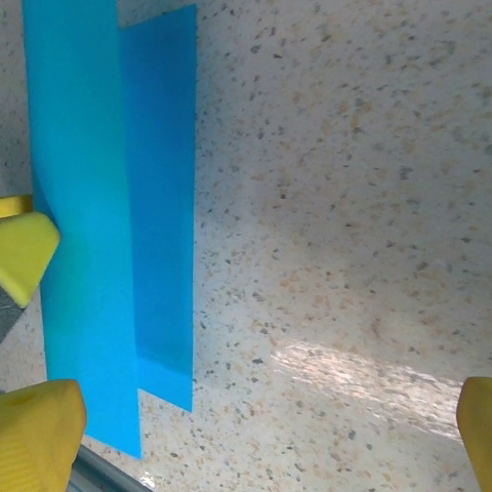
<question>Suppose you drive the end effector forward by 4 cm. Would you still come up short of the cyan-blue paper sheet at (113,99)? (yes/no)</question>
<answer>Yes</answer>
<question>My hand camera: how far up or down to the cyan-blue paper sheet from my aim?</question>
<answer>5.7 cm up</answer>
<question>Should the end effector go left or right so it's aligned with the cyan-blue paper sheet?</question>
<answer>Left</answer>
